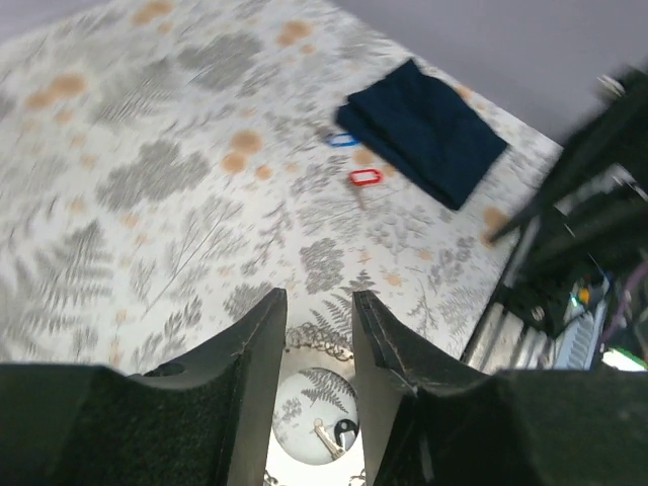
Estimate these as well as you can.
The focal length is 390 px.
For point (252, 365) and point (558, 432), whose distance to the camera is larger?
point (252, 365)
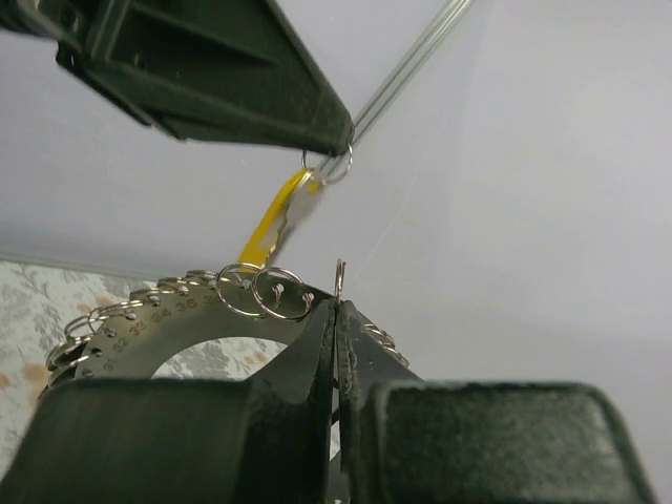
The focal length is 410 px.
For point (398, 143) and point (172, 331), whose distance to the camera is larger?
point (398, 143)
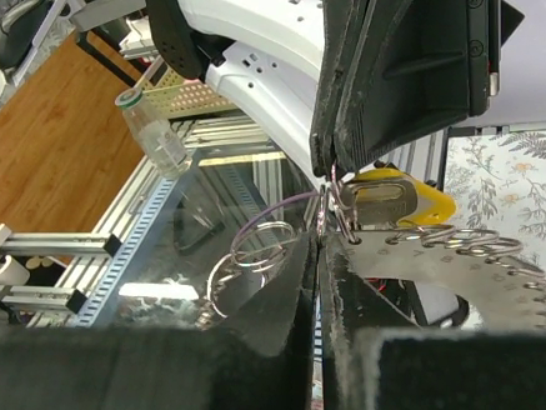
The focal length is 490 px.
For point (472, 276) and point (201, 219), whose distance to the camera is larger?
point (201, 219)
